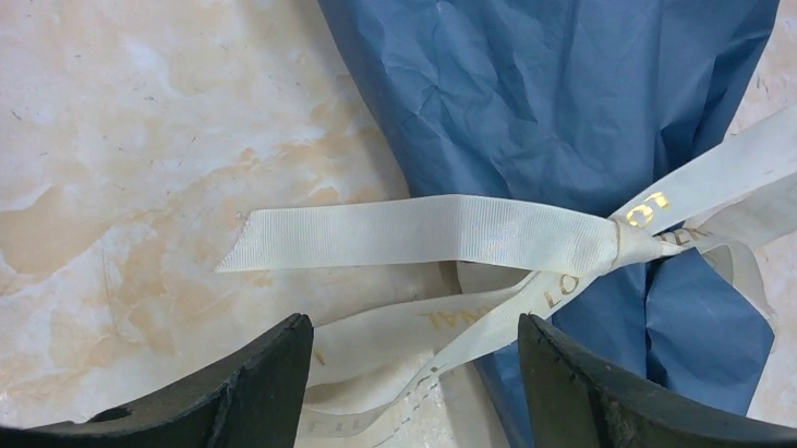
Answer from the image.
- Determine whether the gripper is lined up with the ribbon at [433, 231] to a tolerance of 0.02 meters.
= yep
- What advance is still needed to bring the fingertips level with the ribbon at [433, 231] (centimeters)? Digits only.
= 4.5
